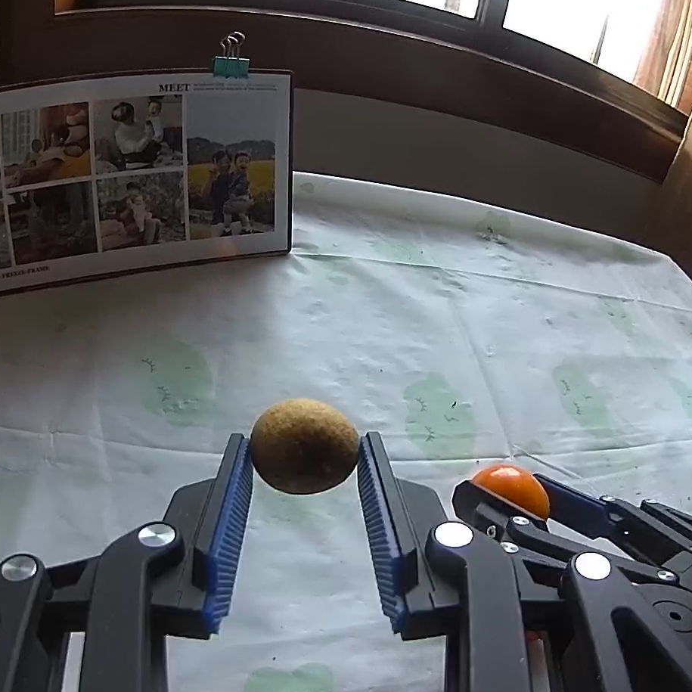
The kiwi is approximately 3 cm in width.
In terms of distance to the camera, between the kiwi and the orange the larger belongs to the orange.
